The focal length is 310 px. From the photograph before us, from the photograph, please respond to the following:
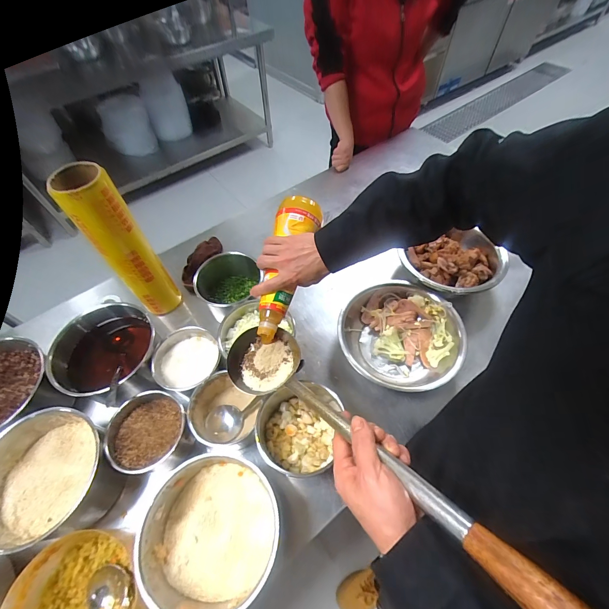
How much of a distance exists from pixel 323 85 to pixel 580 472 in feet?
3.52

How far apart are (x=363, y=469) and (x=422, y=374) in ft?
1.35

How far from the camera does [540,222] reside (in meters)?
0.28

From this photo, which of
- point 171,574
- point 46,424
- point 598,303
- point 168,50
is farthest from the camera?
point 168,50

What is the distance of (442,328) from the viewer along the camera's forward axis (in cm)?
67.9

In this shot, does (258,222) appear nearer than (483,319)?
No

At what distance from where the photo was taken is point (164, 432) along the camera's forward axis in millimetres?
560

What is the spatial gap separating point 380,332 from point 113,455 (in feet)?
1.86

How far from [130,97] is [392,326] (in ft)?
8.51

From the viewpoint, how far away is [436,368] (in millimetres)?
651

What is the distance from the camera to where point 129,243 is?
0.61 m

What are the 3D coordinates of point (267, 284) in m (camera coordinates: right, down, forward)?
(-0.061, -0.034, 0.511)

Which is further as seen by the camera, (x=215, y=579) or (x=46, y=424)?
(x=46, y=424)

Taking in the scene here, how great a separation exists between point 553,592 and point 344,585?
43.23 inches

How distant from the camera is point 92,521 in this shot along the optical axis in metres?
0.54

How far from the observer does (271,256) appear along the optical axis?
51.5 centimetres

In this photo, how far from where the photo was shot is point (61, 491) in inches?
21.31

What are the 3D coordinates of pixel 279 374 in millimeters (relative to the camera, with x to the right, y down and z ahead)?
(-41, 116, 513)

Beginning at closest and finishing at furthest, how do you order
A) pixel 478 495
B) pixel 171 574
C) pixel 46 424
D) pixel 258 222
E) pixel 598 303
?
1. pixel 598 303
2. pixel 478 495
3. pixel 171 574
4. pixel 46 424
5. pixel 258 222

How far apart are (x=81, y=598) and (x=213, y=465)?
0.25 m

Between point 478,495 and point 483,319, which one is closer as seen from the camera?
point 478,495

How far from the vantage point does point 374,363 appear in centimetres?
68.7

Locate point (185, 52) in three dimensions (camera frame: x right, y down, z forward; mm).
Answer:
(-828, -1758, 2167)
